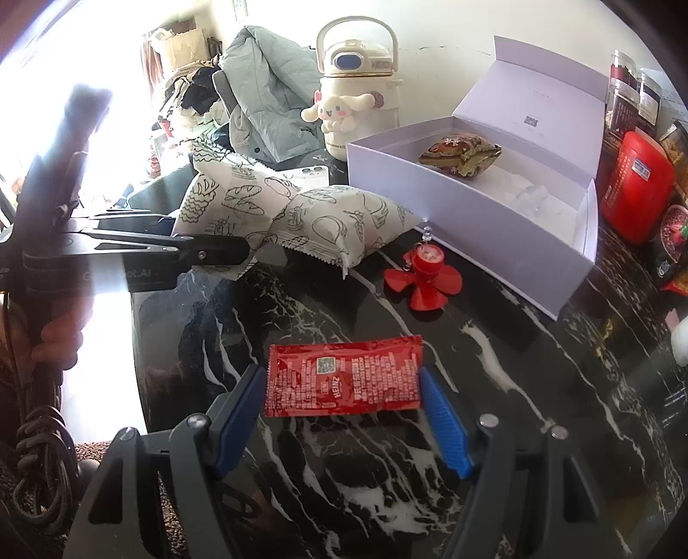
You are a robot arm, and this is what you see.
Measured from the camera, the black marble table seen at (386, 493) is 4.1 inches away.
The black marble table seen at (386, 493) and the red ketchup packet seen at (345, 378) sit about 2.6 inches from each other.
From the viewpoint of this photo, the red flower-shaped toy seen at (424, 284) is 6.8 inches away.
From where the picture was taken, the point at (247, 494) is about 4.2 inches away.
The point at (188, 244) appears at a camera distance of 5.0 inches.
